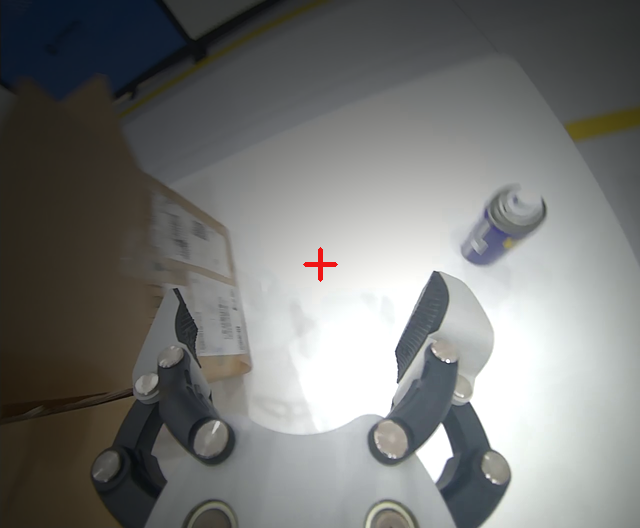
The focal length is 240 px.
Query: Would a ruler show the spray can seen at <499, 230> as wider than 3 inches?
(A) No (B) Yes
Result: A
